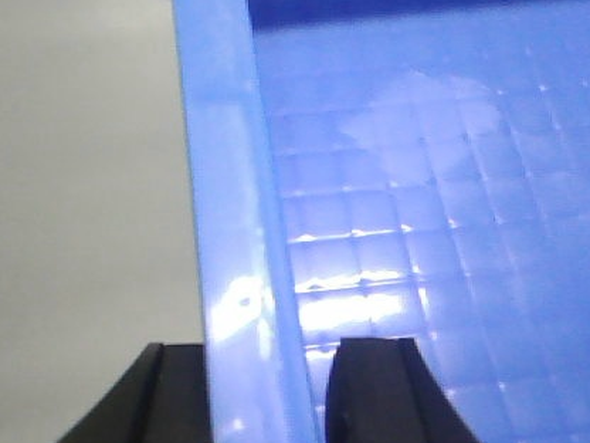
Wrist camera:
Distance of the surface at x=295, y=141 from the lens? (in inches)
12
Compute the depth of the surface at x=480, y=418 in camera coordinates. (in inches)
11
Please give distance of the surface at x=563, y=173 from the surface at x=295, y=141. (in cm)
11
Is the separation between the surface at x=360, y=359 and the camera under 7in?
Yes
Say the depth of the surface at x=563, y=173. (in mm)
301
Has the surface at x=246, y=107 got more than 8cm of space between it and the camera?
Yes
